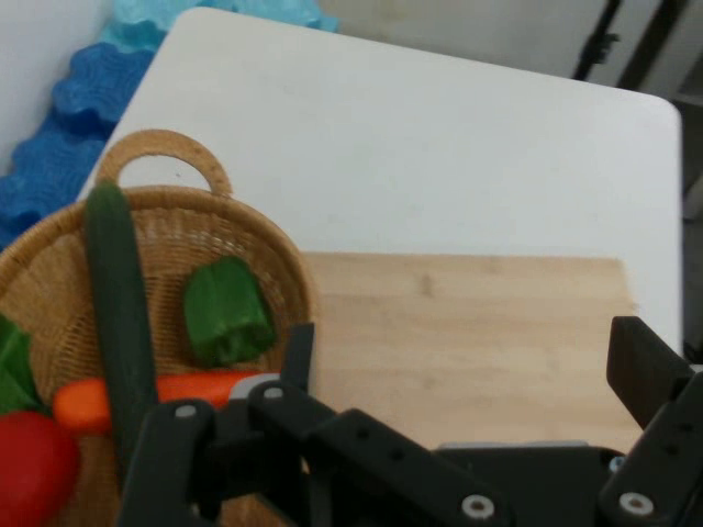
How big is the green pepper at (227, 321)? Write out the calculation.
Physical size ≈ 8.1 cm
Edges: (210, 264), (240, 361)
Size in pixels = sqrt((240 - 210)^2 + (361 - 264)^2) = 102 px
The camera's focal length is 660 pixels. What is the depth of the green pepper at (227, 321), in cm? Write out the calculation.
Depth = focal length * physical size / size in pixels = 660 * 8.1 / 102 = 52.4 cm
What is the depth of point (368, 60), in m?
0.785
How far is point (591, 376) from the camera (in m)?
0.578
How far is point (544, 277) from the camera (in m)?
0.627
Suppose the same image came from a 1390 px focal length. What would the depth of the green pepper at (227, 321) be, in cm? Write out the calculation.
Depth = focal length * physical size / size in pixels = 1390 * 8.1 / 102 = 110.4 cm
